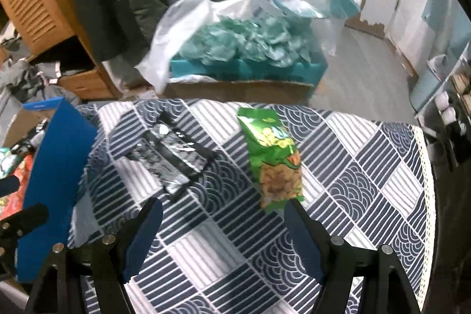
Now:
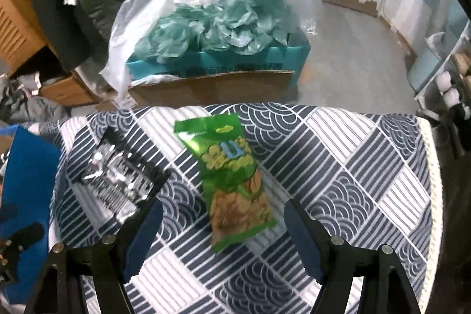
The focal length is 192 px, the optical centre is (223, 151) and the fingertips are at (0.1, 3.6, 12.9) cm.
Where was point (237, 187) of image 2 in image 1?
[283, 161]
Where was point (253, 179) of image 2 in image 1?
[295, 155]
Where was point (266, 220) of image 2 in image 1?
[297, 194]
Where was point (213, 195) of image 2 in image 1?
[261, 168]
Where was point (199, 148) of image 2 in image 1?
[255, 129]
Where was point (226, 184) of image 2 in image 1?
[274, 158]
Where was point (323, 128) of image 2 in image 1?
[339, 127]
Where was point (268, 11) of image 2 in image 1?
[298, 33]
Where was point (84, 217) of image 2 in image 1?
[124, 191]
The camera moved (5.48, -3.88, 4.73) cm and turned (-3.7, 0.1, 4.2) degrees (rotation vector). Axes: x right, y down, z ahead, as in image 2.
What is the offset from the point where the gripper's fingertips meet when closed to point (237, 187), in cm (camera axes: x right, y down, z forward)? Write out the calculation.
Same point in image 1: (283, 161)
Lens distortion: small
Without the rotation = (283, 161) rotated by (3.7, -0.1, -4.2) degrees = (283, 144)
Disparity in x = 283 - 237 = 46 px
Pixels from centre = 283 - 223 = 60 px
Depth = (focal length * move right - pixels from centre * move ahead) / disparity = (192 * 5.48 - 60 * 4.73) / 46 = (1052.16 - 283.8) / 46 = 768.36 / 46 = 16.7 cm
Right of the camera = (x - centre x) * depth / focal length = (237 - 223) * 16.7 / 192 = 1.2 cm
Down from the camera = (y - centre y) * depth / focal length = (187 - 151) * 16.7 / 192 = 3.1 cm
From the fingertips = (right, down, depth) - fingertips = (1.2, 3.1, 16.7) - (0.1, 3.6, 12.9) = (1.1, -0.5, 3.8) cm
Between the fingers? no
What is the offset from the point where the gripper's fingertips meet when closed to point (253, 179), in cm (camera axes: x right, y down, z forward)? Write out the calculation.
Same point in image 1: (295, 155)
Lens distortion: small
Without the rotation = (295, 155) rotated by (3.7, -0.1, -4.2) degrees = (294, 137)
Disparity in y = 137 - 179 = -42 px
Pixels from centre = 137 - 151 = -14 px
Depth = (focal length * move down - pixels from centre * move ahead) / disparity = (192 * (-3.88) - (-14) * 4.73) / (-42) = (-744.96 - (-66.22)) / (-42) = -678.74 / (-42) = 16.2 cm
Right of the camera = (x - centre x) * depth / focal length = (253 - 223) * 16.2 / 192 = 2.5 cm
Down from the camera = (y - centre y) * depth / focal length = (179 - 151) * 16.2 / 192 = 2.4 cm
From the fingertips = (right, down, depth) - fingertips = (2.5, 2.4, 16.2) - (0.1, 3.6, 12.9) = (2.4, -1.2, 3.3) cm
Between the fingers? no
